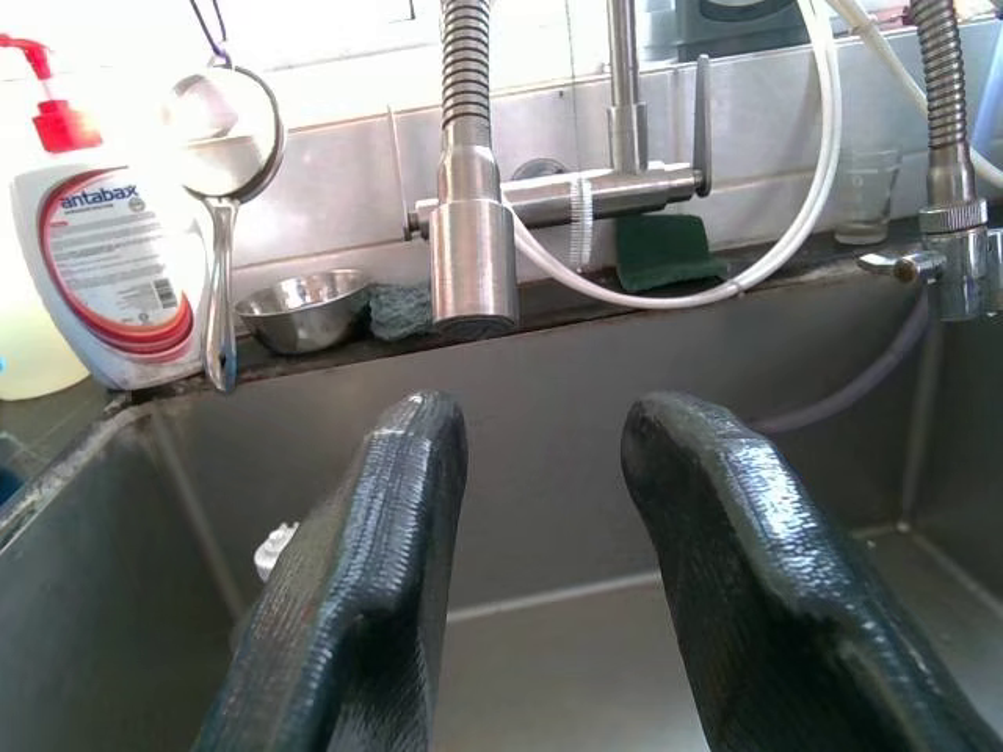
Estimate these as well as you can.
Comparing the bottle located at (110,234) and the sponge located at (663,249), the smaller distance from the camera belongs to the bottle.
The object referred to as the bottle located at (110,234) is roughly 15.9 cm long.
The smaller bowl located at (304,314) and the bottle located at (110,234) are 11.2 cm apart.
